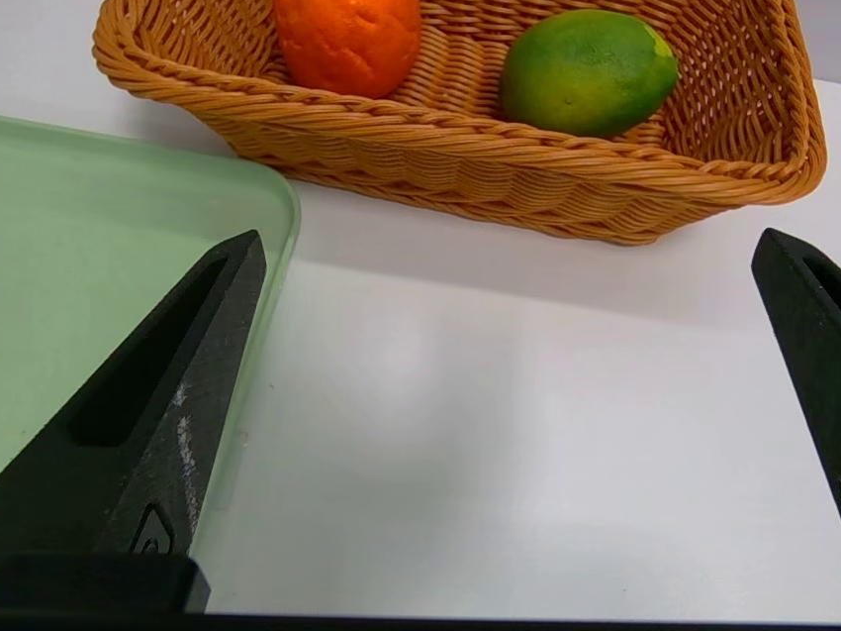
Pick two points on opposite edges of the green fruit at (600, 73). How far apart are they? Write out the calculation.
True size: about 8.1 cm
Edges: (507, 57), (673, 87)
Size in pixels = sqrt((673 - 507)^2 + (87 - 57)^2) = 169 px
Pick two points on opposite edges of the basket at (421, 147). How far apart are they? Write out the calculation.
True size: about 28.9 cm
Edges: (111, 81), (811, 81)
Size in pixels = 811 - 111 = 700 px
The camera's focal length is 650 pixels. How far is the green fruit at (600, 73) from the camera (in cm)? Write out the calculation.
Depth = focal length * true size / size in pixels = 650 * 8.1 / 169 = 31.2 cm
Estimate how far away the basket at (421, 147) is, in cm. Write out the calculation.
Depth = focal length * true size / size in pixels = 650 * 28.9 / 700 = 26.8 cm
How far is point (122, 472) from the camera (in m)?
0.070
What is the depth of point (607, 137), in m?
0.317
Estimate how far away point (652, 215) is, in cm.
28.9
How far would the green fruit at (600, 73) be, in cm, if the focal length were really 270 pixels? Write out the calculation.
Depth = focal length * true size / size in pixels = 270 * 8.1 / 169 = 12.9 cm
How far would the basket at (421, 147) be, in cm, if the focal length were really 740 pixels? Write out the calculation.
Depth = focal length * true size / size in pixels = 740 * 28.9 / 700 = 30.6 cm
